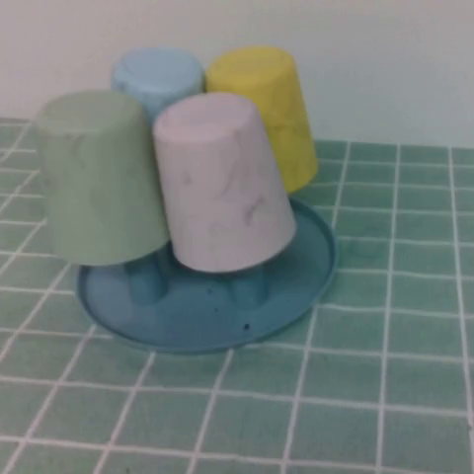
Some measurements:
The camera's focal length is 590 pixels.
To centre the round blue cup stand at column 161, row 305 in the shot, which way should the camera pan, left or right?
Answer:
left
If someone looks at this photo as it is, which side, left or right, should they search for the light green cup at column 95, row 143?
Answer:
left
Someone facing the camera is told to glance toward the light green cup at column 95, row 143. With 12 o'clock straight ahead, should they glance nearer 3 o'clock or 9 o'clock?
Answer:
3 o'clock
